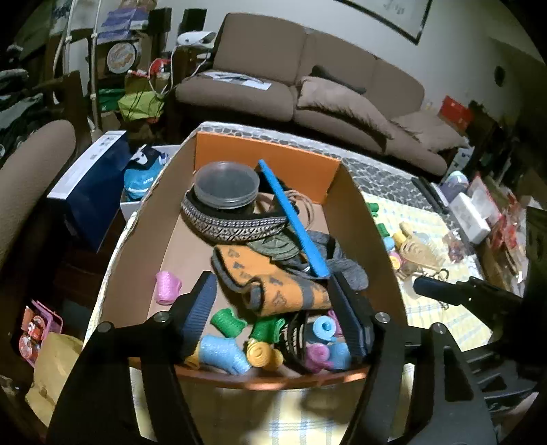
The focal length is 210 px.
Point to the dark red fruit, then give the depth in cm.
not in this picture

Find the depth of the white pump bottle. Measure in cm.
not in the image

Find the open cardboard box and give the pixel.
(143, 236)

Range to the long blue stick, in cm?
25.4 cm

